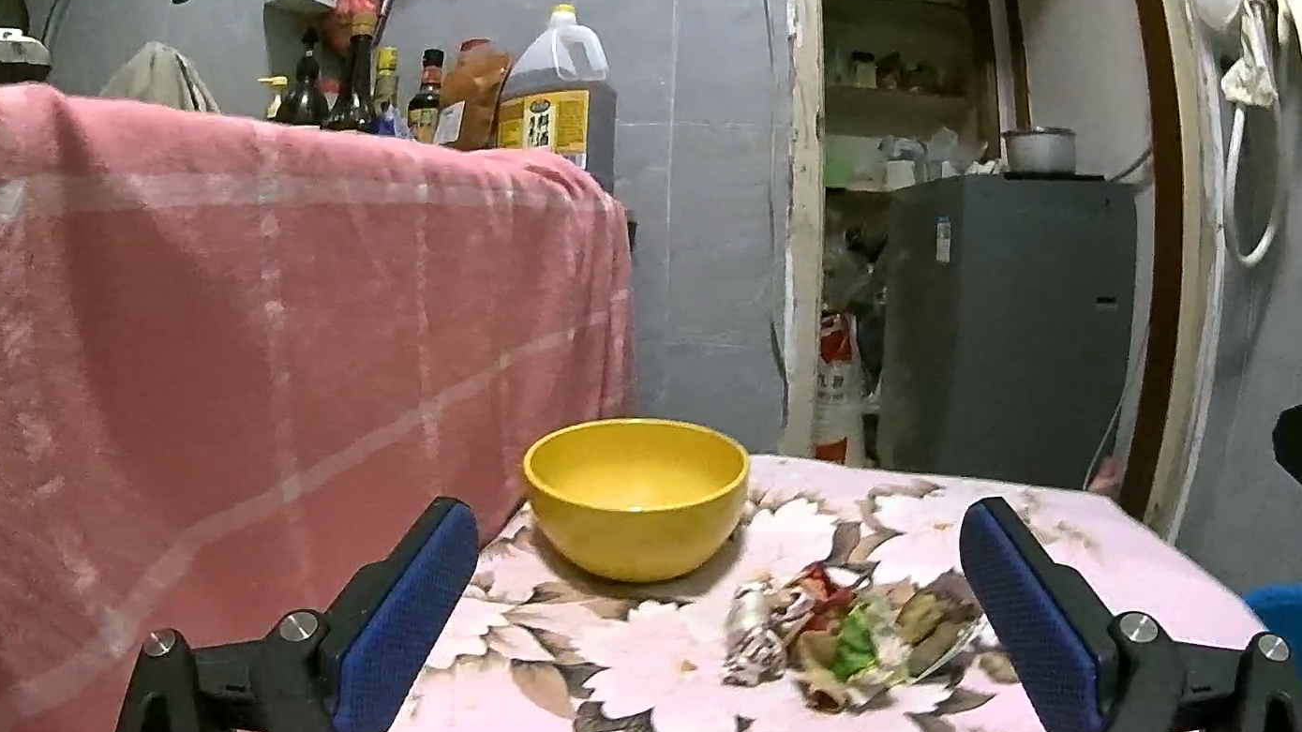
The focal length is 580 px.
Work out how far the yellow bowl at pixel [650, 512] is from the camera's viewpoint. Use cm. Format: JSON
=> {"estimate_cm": 27.7}
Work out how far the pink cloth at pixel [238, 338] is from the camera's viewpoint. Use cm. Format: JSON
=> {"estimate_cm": 13.5}
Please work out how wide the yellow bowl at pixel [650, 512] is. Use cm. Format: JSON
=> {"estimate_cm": 11.9}
